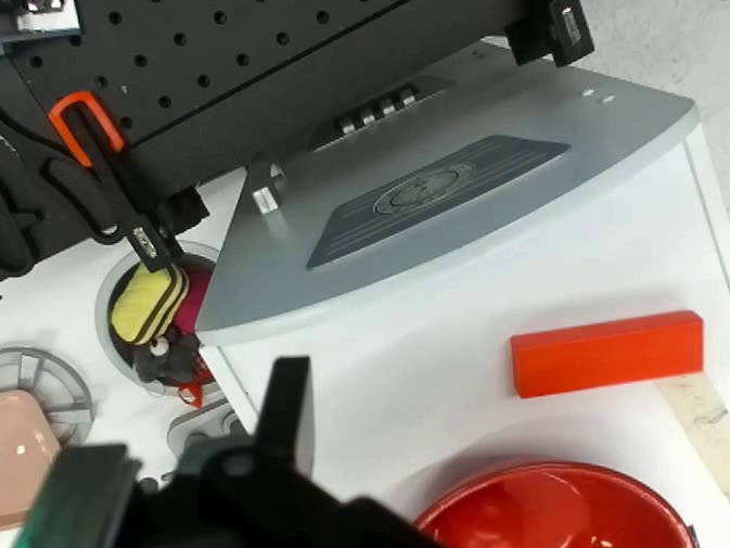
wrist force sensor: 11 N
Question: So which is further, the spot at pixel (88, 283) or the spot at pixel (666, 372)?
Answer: The spot at pixel (88, 283)

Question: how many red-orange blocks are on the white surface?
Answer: There's one block.

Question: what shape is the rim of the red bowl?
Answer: round

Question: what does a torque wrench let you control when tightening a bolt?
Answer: how much torque is applied

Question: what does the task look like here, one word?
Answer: Pick-and-place

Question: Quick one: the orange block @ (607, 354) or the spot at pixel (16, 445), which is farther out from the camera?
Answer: The spot at pixel (16, 445)

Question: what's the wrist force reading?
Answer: The wrist force sensor reads 11 N.

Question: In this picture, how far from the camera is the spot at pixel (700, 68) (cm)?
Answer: 118.5 centimetres

